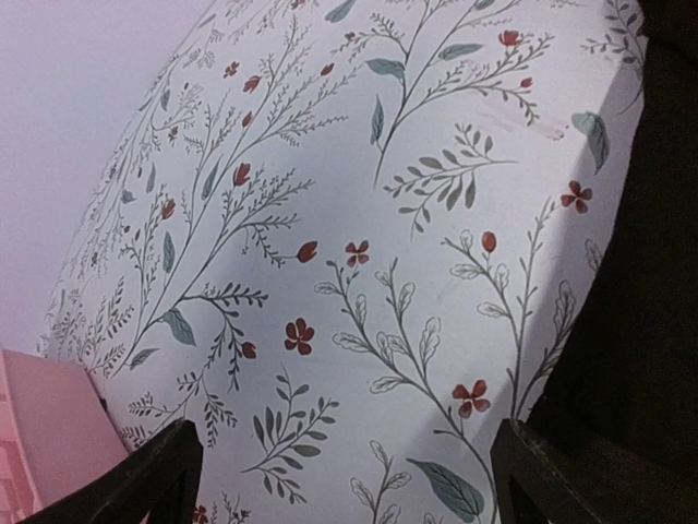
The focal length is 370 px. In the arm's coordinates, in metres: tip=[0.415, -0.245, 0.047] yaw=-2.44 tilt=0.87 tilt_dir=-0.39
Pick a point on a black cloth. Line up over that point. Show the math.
Black cloth: pixel (624, 377)
Where the gripper would land: (403, 423)
Gap right in the image ≈ 0.078 m
Gap up in the image ≈ 0.012 m
Image right, in the arm's axes = (cos(yaw), sin(yaw)) = (cos(-2.44), sin(-2.44)) = (-0.764, -0.645)
Image up, in the arm's axes = (-sin(yaw), cos(yaw)) = (0.645, -0.764)
Move = gap right × image right + gap up × image up = 0.078 × (-0.764, -0.645) + 0.012 × (0.645, -0.764) = (-0.052, -0.059) m
New position = tip + move = (0.415, -0.245) + (-0.052, -0.059) = (0.363, -0.304) m
Length of the move = √((-0.052)² + (-0.059)²) = 0.079 m
Already lined up (within 0.02 m)? 0.079 ≥ 0.02, so no
